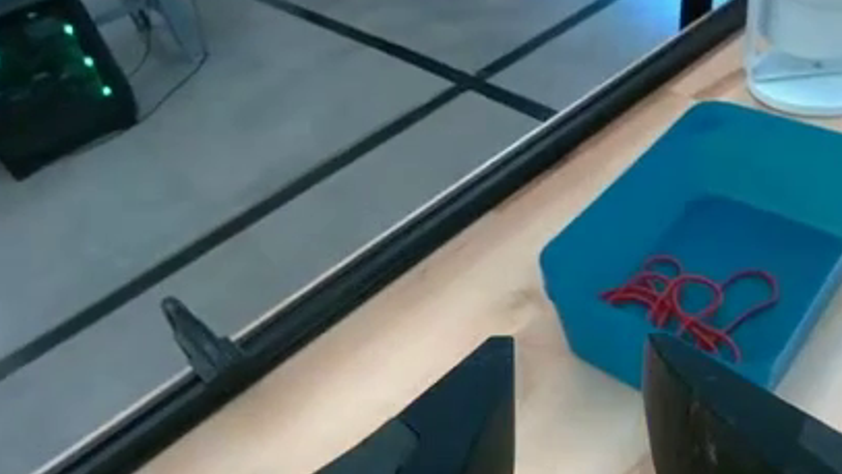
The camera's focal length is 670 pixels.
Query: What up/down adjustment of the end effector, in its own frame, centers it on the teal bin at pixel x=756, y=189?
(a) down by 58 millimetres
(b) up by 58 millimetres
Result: (a)
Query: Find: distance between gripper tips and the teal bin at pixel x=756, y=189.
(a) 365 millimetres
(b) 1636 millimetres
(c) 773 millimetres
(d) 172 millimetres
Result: (a)
